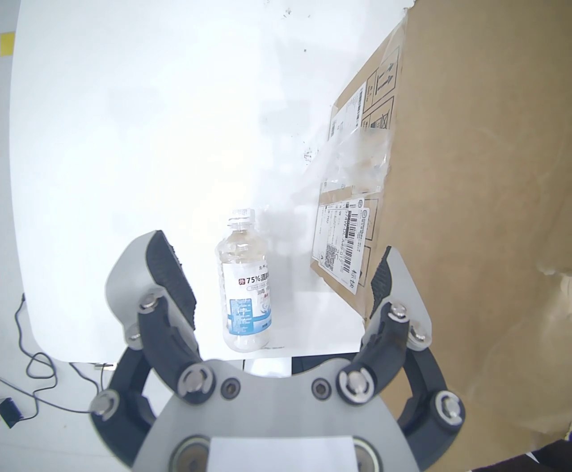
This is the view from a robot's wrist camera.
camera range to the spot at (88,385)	87.8 centimeters
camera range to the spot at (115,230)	28.0 centimeters
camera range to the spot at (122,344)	30.4 centimeters
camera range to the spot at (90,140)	26.0 centimeters
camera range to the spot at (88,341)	29.6 centimeters
